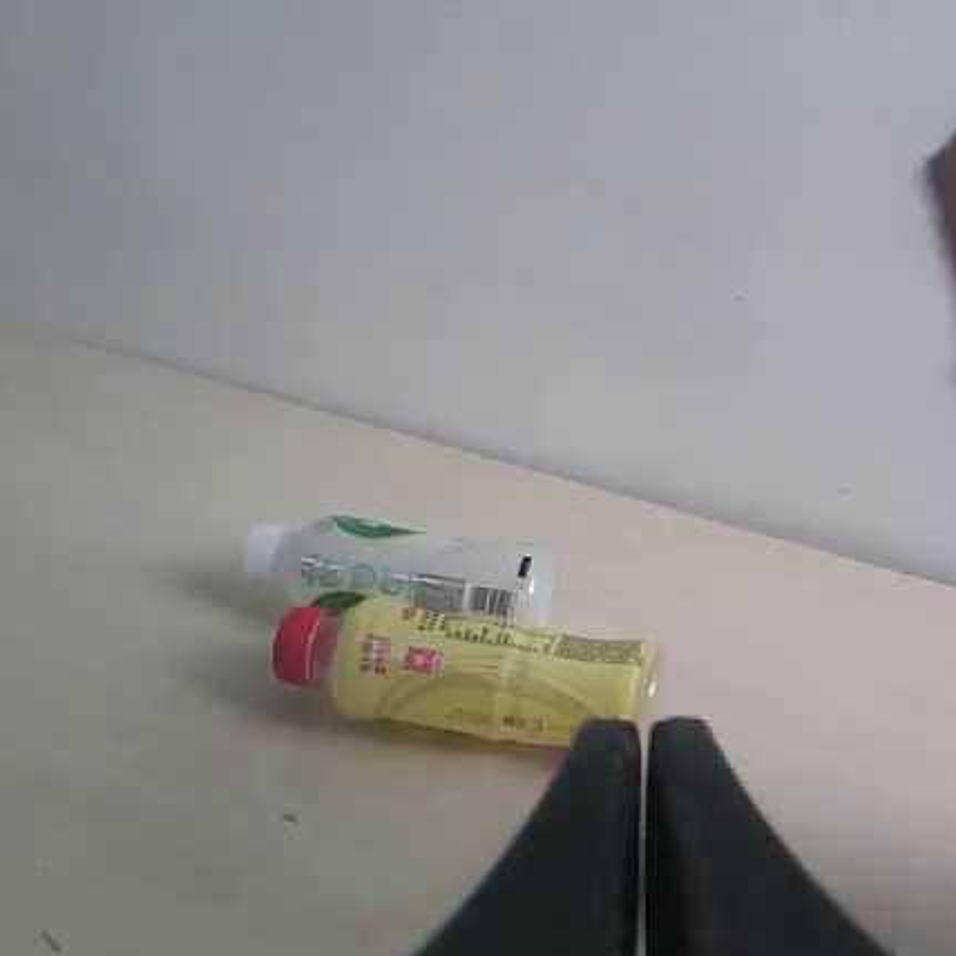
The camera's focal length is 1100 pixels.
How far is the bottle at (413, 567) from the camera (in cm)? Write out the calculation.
True size ~ 17.7 cm
Edge pixels: (246, 555), (552, 578)
Size in pixels = sqrt((552 - 246)**2 + (578 - 555)**2) = 307 px
Depth = focal length * true size / size in pixels = 1100 * 17.7 / 307 = 63.4 cm
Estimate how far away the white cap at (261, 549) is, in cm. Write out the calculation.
True size ~ 3.2 cm
Edge pixels: (249, 577), (272, 526)
Size in pixels = sqrt((272 - 249)**2 + (577 - 526)**2) = 56 px
Depth = focal length * true size / size in pixels = 1100 * 3.2 / 56 = 62.9 cm
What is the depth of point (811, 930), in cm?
7.7
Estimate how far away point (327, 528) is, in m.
0.63
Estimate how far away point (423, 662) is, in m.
0.54
